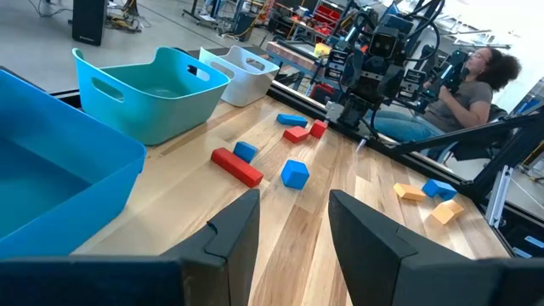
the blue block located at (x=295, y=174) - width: 38 mm
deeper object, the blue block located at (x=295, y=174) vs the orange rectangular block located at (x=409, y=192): the orange rectangular block
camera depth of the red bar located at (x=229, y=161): 377 mm
